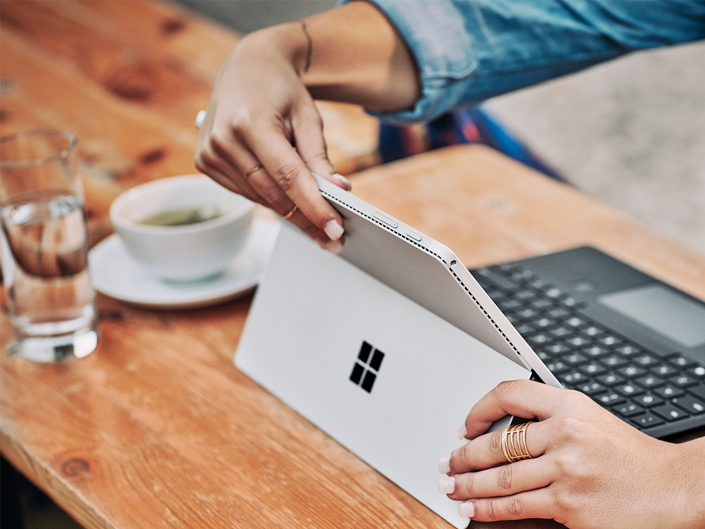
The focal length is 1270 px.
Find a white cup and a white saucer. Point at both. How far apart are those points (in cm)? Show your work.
White cup: at (187, 238), depth ~ 102.0 cm
White saucer: at (179, 294), depth ~ 105.2 cm
Difference across the image ~ 4.7 cm
Depth difference = 105.2 - 102.0 = 3.2 cm
Distance = sqrt(difference across the image**2 + depth difference**2) = sqrt(4.7**2 + 3.2**2) = 5.7 cm
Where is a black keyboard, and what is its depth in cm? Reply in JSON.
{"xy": [608, 357], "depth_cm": 93.7}
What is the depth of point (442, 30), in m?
1.09
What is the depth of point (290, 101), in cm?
96.3
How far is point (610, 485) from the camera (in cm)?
79.7
